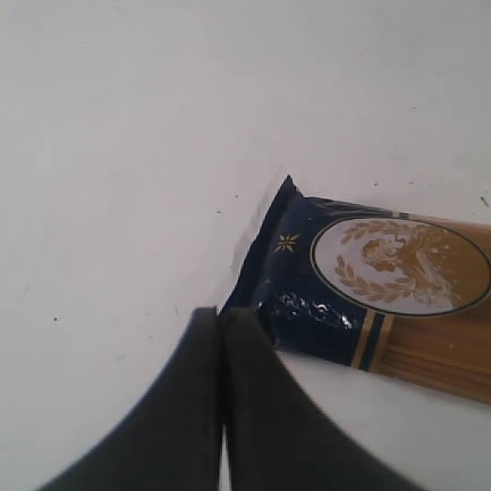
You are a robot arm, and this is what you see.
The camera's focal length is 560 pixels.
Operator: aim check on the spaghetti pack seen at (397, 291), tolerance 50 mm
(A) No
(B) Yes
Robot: (A)
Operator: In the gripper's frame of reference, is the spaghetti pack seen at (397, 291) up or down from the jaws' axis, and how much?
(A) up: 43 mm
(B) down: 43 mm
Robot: (B)
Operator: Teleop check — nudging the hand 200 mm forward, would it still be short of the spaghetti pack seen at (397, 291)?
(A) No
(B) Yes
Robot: (A)
